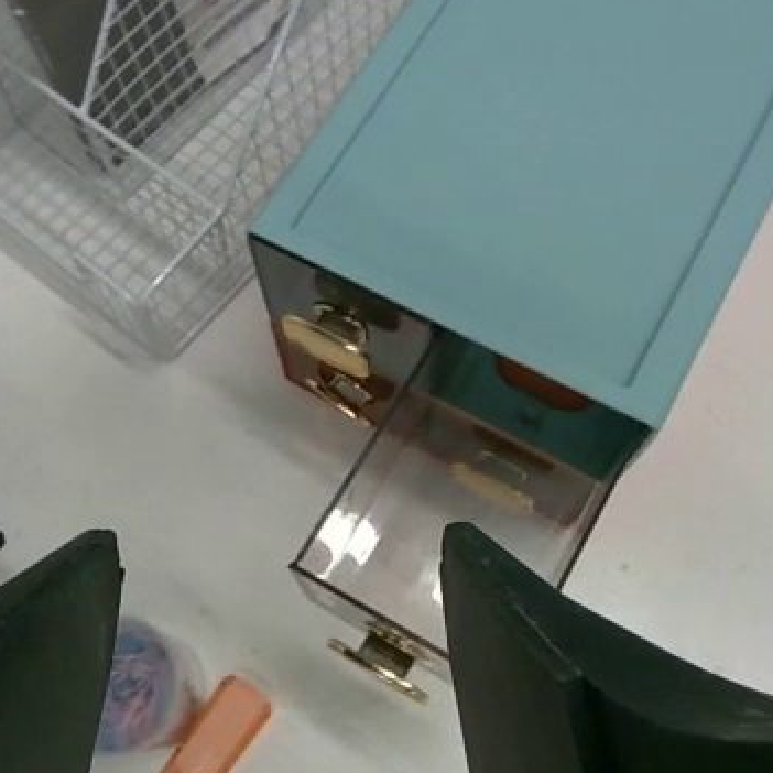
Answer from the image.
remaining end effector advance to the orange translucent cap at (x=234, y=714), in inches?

2.9

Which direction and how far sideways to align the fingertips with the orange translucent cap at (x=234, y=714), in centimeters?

left: 2.9

